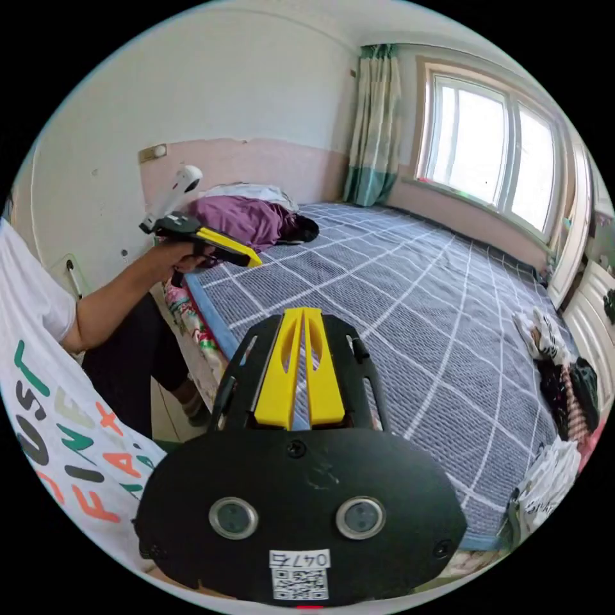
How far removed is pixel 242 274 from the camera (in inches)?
21.18

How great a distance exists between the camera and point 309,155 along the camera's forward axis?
4.571 feet

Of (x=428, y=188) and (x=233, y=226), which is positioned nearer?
(x=233, y=226)

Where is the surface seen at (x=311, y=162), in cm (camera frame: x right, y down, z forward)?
(3.8, -149.1, 145.2)

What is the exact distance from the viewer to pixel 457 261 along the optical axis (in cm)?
86.8

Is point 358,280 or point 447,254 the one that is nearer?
point 358,280

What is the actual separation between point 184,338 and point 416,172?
7.836 feet

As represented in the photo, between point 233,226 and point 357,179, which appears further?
point 357,179

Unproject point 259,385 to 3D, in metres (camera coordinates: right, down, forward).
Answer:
(-0.020, 0.031, 0.070)

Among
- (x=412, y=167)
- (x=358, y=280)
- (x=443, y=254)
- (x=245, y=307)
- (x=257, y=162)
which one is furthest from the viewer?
(x=412, y=167)

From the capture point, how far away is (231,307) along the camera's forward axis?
1.386ft

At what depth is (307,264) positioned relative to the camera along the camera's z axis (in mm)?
627

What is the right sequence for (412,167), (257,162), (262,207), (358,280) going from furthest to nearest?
(412,167) > (257,162) > (262,207) > (358,280)

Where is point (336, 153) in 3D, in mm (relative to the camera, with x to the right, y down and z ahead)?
(324, -1769, 1554)

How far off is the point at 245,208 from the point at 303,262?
1.222 ft

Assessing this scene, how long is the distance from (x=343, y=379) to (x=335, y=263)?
2.042 ft

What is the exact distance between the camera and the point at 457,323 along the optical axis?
458 millimetres

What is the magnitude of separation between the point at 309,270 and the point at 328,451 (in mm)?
587

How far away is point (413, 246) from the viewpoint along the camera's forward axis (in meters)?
0.92

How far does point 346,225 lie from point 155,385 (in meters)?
1.51

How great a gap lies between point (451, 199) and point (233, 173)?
6.733 ft

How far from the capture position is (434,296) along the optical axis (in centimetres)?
56.3

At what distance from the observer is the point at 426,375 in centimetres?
32.9
